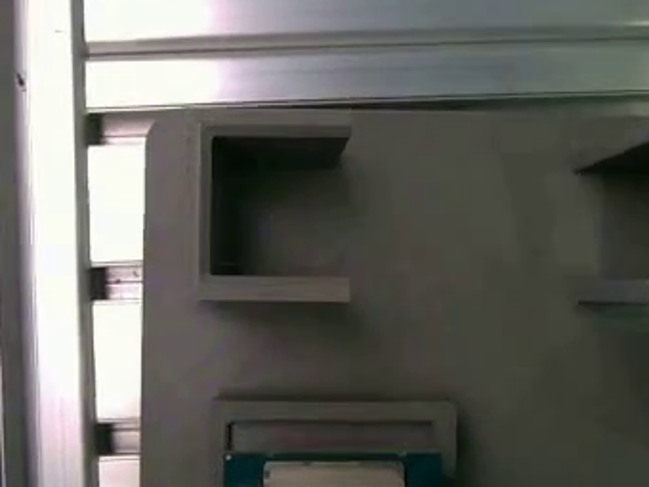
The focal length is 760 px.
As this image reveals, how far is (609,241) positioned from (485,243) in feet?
0.104

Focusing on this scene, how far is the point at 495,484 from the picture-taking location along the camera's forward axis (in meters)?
0.190

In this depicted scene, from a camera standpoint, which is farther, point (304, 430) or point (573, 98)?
point (573, 98)

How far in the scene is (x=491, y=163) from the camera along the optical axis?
0.194 meters

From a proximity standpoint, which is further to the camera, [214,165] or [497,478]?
[497,478]

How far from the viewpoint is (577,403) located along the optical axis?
0.192 m

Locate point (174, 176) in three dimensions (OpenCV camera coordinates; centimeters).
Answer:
(-3.8, -1.7, 18.9)

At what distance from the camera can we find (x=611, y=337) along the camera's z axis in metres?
0.194

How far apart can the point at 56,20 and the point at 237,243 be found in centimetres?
7.6

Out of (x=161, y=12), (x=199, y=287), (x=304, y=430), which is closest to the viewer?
(x=199, y=287)

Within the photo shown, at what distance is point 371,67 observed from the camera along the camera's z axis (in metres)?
0.199

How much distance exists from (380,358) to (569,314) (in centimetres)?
4.9

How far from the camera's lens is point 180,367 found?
18.6 centimetres

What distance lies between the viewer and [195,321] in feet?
0.614

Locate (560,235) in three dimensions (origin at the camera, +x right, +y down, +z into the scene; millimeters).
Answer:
(59, -2, 194)

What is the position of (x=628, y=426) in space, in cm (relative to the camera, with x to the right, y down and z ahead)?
(7.7, 4.6, 19.3)

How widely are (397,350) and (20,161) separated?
10.9 cm

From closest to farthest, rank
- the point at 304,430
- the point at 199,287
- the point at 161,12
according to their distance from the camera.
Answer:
the point at 199,287 < the point at 304,430 < the point at 161,12

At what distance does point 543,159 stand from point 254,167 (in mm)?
73

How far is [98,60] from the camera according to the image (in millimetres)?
195

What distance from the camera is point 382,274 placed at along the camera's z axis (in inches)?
7.52

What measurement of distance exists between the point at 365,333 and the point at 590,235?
0.062 metres
